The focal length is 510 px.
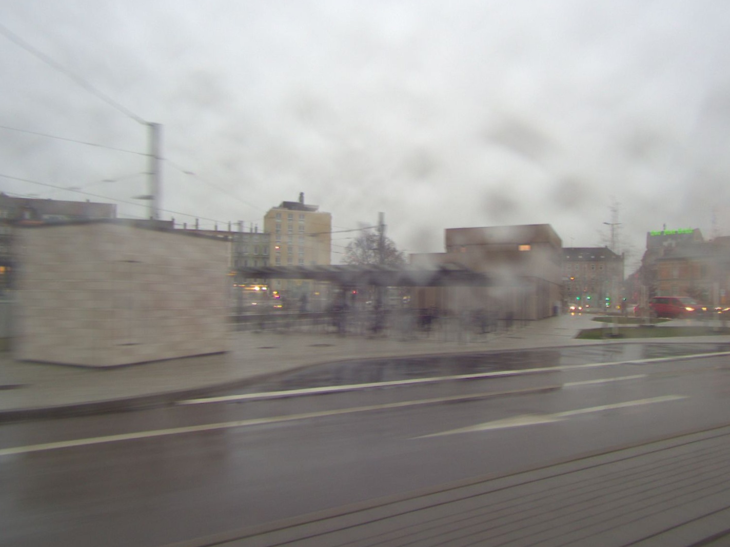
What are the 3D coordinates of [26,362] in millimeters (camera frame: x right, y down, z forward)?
(-7067, 1786, 10565)

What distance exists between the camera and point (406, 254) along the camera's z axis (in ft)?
124

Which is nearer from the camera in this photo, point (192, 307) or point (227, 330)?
point (192, 307)

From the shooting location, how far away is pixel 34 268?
10.8 meters

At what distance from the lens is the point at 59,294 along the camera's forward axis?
34.0 feet

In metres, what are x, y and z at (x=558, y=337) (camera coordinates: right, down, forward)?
(6.74, 2.15, 17.41)

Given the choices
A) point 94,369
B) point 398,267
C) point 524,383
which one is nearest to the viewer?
point 524,383

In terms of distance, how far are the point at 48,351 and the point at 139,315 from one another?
1.95 meters

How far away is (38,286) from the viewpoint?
10.7 meters

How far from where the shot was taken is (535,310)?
36.5 m

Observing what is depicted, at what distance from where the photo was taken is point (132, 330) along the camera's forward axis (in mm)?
10525

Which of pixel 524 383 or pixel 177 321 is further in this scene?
pixel 177 321

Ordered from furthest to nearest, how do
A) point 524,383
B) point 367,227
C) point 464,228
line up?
point 464,228, point 367,227, point 524,383

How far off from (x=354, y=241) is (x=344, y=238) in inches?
11.2

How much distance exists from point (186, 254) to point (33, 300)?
324 centimetres

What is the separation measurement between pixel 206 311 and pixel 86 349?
3.00m

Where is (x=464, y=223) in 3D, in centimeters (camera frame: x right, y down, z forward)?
(891, -429, 4523)

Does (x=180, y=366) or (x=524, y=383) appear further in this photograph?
(x=180, y=366)

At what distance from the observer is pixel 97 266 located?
995 centimetres

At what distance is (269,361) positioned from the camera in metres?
10.6

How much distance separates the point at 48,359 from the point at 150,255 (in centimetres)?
294

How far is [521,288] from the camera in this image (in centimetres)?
3414

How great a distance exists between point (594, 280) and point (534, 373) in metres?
9.36
